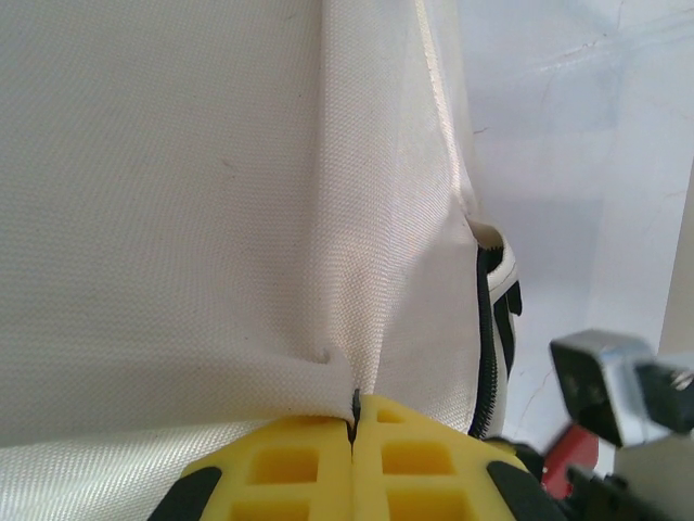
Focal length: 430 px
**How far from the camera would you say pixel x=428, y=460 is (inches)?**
Its depth is about 2.8 inches.

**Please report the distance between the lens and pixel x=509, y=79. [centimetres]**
Maybe 31.3 centimetres.

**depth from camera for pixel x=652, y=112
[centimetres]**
Maybe 45.6 centimetres.

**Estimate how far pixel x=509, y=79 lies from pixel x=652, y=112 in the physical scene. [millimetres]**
Roughly 255 millimetres.

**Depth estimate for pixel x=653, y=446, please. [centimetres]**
It's 17.1 centimetres away.

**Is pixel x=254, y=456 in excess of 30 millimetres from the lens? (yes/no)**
Yes.

